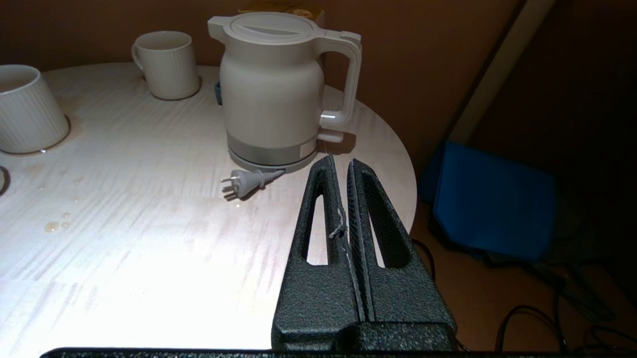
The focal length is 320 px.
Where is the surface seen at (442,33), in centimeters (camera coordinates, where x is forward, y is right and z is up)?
(60.4, 23.3, 27.8)

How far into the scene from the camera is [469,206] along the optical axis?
2.331 feet

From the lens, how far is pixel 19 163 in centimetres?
42.5

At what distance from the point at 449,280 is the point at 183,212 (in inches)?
22.07

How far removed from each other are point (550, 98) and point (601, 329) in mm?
454

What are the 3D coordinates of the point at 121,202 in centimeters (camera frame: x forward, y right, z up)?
(38.2, -23.6, -2.7)

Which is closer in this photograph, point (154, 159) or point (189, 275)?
point (189, 275)

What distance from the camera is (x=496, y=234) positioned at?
702 millimetres

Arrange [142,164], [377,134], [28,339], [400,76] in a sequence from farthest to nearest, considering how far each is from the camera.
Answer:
[400,76], [377,134], [142,164], [28,339]

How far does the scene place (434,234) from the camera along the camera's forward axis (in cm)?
75.8

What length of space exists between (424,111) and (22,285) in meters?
0.750

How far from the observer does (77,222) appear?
361 mm

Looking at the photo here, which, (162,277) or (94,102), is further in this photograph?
(94,102)

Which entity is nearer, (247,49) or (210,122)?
(247,49)

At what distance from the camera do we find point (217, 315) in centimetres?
30.3

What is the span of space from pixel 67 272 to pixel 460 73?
0.719 meters

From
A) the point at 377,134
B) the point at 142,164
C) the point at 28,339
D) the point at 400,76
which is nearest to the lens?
the point at 28,339

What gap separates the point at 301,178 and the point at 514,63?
0.469 metres

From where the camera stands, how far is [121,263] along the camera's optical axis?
33.3 cm

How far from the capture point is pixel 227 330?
29.5 cm

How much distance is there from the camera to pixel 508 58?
0.590m

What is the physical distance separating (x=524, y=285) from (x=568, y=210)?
0.204 m

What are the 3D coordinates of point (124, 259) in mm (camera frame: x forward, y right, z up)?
(337, -205, -84)
